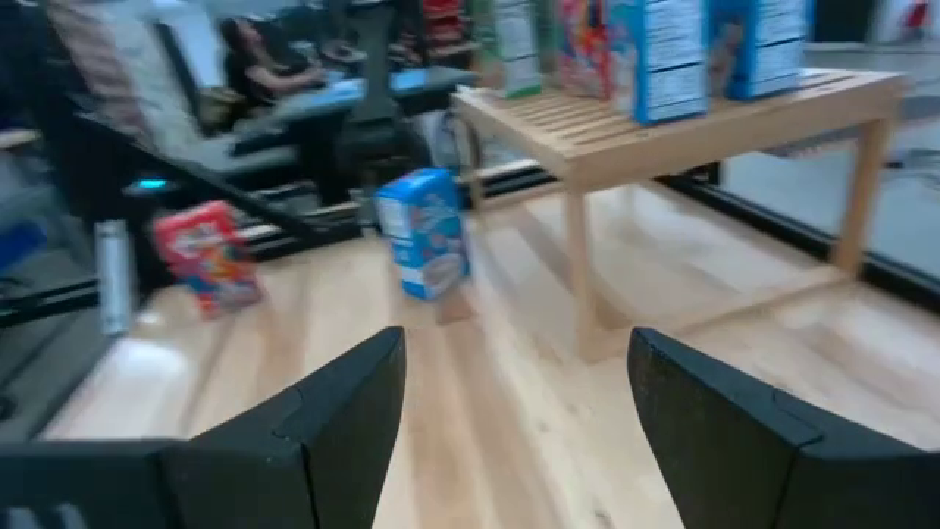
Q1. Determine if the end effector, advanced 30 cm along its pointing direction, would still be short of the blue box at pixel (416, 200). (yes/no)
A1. Yes.

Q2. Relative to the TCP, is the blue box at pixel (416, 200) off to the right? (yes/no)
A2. No.

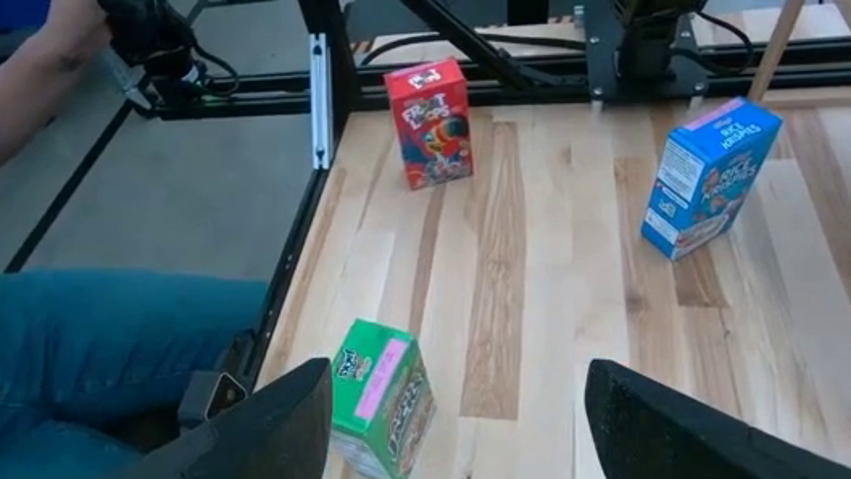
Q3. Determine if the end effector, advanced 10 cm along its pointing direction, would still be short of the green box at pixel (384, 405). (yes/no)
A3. Yes.

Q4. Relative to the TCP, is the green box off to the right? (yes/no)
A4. No.

